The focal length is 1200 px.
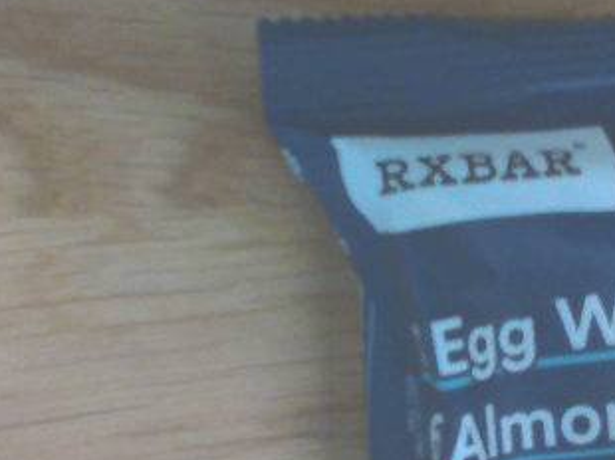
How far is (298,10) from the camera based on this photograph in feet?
0.53

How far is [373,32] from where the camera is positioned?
14.7 centimetres

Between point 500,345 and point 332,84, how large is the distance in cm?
3.7

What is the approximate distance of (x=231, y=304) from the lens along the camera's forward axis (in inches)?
6.27

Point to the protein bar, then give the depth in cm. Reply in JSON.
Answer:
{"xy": [564, 423], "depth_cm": 14.2}

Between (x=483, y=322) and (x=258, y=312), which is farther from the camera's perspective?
(x=258, y=312)

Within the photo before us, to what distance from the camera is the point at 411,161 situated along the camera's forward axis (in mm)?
139

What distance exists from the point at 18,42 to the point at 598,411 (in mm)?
86

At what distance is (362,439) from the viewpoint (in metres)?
0.16

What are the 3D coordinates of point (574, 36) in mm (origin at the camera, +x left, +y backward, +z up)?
(-32, -150, 24)

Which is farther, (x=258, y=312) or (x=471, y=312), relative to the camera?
(x=258, y=312)

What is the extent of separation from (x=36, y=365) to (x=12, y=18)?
46 millimetres

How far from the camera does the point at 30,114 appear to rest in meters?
0.16

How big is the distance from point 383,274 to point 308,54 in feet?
0.09

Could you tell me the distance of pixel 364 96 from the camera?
0.472 ft

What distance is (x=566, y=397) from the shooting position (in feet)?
0.47

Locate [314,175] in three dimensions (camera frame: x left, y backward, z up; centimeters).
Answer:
(-0.1, -14.4, 0.7)
